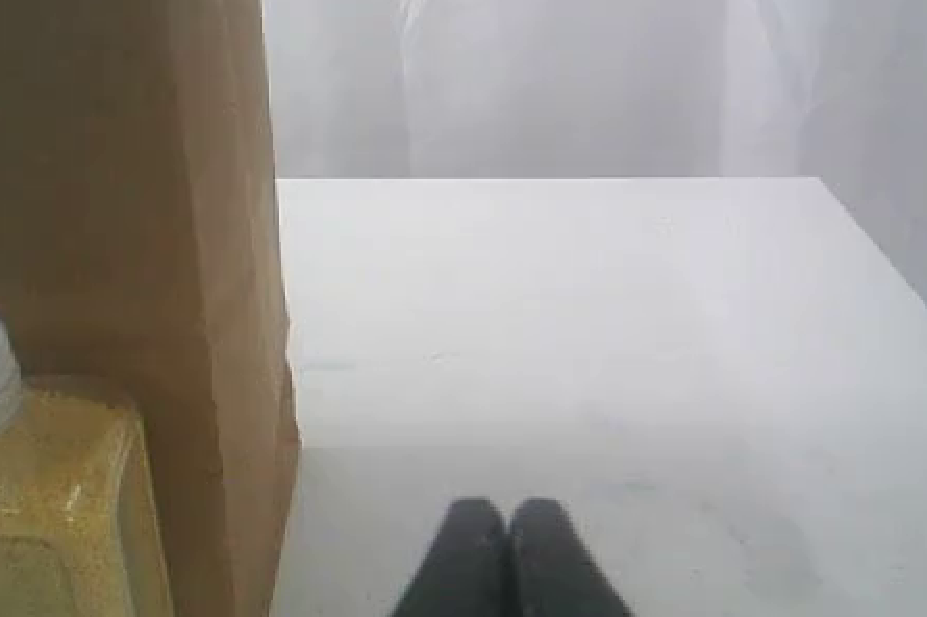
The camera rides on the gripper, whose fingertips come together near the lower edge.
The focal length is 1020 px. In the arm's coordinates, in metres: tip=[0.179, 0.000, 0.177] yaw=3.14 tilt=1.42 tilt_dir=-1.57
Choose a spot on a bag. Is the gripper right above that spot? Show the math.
Bag: at (53, 161)
Going straight down, the gripper lands: below the image
Gap right in the image: about -0.102 m
Gap up in the image: about 0.140 m
Image right, in the arm's axes = (cos(yaw), sin(yaw)) = (cos(3.14), sin(3.14)) = (-1.000, 0.002)
Image up, in the arm's axes = (-sin(yaw), cos(yaw)) = (-0.002, -1.000)
Move = gap right * image right + gap up * image up = -0.102 * (-1.000, 0.002) + 0.140 * (-0.002, -1.000) = (0.102, -0.140) m
New position = tip + move = (0.179, 0.000) + (0.102, -0.140) = (0.281, -0.140) m
Distance to move = sqrt(0.102^2 + (-0.140)^2) = 0.173 m
Lined up (within 0.02 m)? 0.173 >= 0.02, so no
